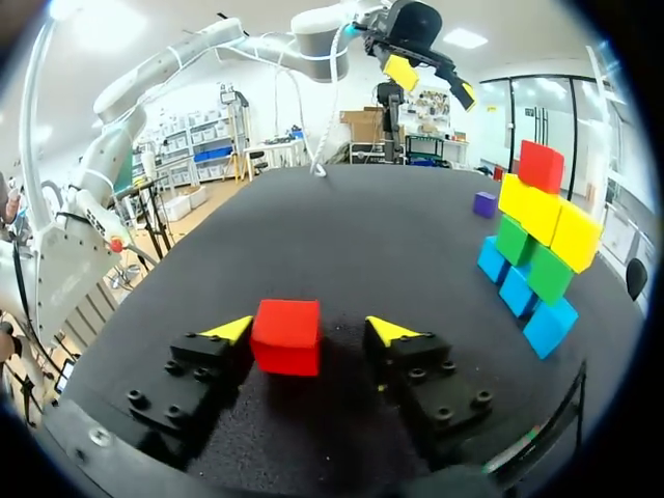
Question: camera to the spot at pixel (374, 59) distance pls
Report lengths in m. Reply in plain English.
Answer: The estimated depth of the spot at pixel (374, 59) from the camera is 3.083 m.

Question: please estimate depth for the spot at pixel (269, 270)
Report lengths in m. Reply in plain English.
Answer: Seen from the camera, the spot at pixel (269, 270) lies at a depth of 0.183 m.

Question: distance camera the spot at pixel (229, 311)
Report lengths in m. Reply in plain English.
Answer: The camera is separated from the spot at pixel (229, 311) by 0.141 m.

Question: What's the distance to the spot at pixel (185, 177) from the camera position in m? Reply in plain English.
Answer: By my estimate, the spot at pixel (185, 177) is 4.041 m from the camera.

Question: Give me the direct distance from the spot at pixel (269, 270) to the spot at pixel (441, 239). Report lengths in m. Reply in plain English.
Answer: The actual distance between the spot at pixel (269, 270) and the spot at pixel (441, 239) is close to 0.180 m.

